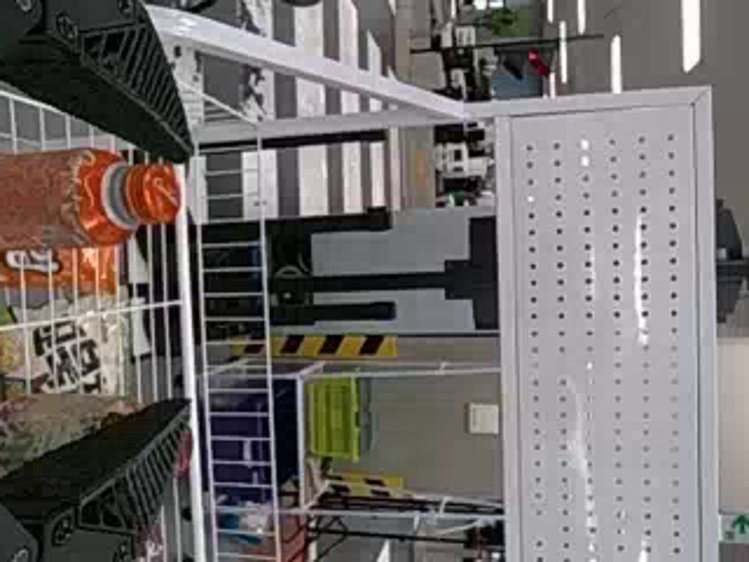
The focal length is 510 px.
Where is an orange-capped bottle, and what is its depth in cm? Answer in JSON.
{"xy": [66, 197], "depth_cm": 29.9}
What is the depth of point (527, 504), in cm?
49.8
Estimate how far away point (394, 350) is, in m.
2.176
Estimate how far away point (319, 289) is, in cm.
150.4
